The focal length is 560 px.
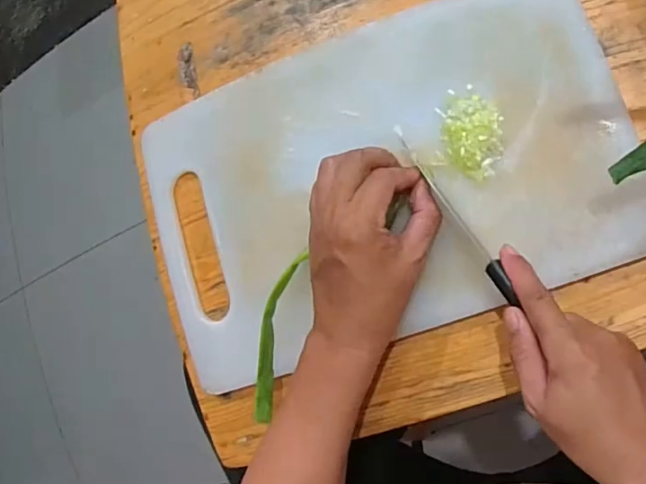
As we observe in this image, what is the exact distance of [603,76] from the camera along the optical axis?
0.365 meters

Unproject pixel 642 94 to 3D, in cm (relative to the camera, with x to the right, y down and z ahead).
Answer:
(23.9, -11.9, 36.5)

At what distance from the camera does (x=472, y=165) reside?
393mm

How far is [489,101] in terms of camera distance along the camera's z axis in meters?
0.391

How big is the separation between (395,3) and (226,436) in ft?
1.302

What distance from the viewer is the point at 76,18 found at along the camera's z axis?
1398 millimetres

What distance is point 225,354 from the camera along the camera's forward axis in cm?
46.0

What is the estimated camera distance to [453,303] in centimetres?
39.4

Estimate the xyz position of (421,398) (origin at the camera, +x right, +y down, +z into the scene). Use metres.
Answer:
(0.074, 0.121, 0.412)

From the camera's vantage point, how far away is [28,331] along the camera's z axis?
1323 mm

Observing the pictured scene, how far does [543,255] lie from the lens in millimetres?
376

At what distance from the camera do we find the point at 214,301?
0.465m

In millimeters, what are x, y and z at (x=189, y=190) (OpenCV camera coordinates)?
(-119, -45, 479)
